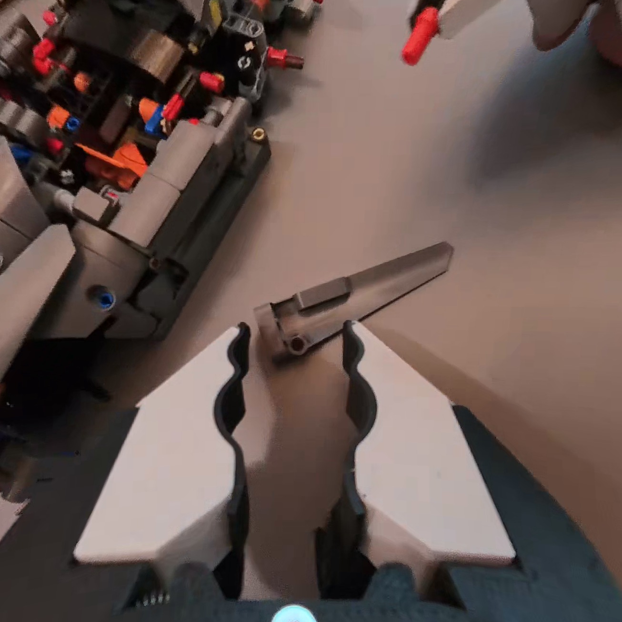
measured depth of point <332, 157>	0.188 metres
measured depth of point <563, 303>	0.160 metres
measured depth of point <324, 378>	0.156 metres
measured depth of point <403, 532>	0.061 metres
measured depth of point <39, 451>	0.128 metres
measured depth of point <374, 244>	0.173 metres
